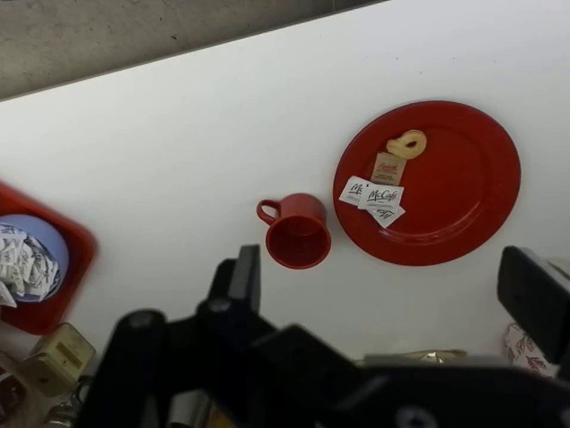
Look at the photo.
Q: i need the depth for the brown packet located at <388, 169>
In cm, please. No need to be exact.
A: 62 centimeters
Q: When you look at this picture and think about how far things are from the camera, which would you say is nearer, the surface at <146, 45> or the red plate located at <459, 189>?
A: The red plate located at <459, 189>
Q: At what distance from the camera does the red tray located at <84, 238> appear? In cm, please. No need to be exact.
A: 72 centimeters
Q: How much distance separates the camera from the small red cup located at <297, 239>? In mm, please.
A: 682 millimeters
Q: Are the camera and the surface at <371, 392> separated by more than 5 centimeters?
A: Yes
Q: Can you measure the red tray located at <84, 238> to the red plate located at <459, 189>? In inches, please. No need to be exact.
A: 23 inches
